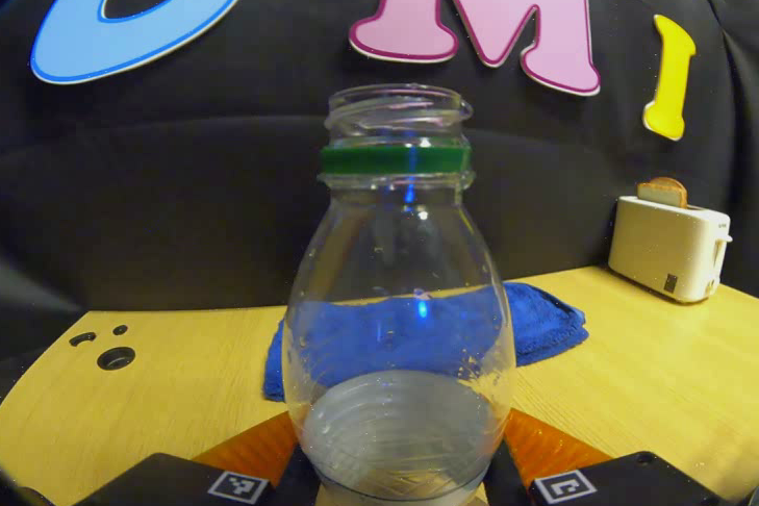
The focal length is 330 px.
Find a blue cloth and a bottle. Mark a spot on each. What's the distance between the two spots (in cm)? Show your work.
Blue cloth: at (431, 331), depth ≈ 7.2 cm
Bottle: at (399, 362), depth ≈ 7.1 cm
Gap in the image plane ≈ 1.1 cm
Depth gap = 7.2 - 7.1 = 0.1 cm
Total distance = √(gap in the image plane² + depth gap²) = √(1.1² + 0.1²) = 1.1 cm
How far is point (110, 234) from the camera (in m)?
0.296
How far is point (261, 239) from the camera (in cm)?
35.9
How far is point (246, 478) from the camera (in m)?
0.064
